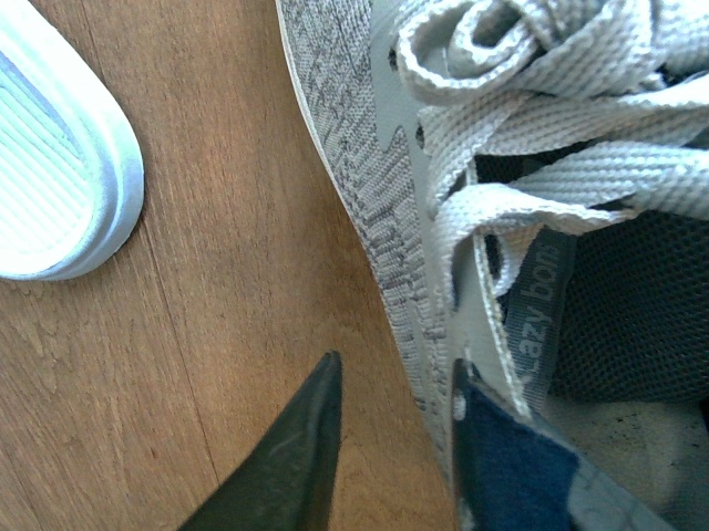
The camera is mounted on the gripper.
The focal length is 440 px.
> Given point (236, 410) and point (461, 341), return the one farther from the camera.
Point (236, 410).
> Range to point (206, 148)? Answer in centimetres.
15.4 cm, roughly.
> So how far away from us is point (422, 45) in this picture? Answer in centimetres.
The depth is 6.3 cm.
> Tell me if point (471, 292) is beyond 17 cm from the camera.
no
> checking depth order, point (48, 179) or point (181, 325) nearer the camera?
Point (48, 179) is closer to the camera.
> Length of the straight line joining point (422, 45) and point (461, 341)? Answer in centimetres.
About 4.6 cm.
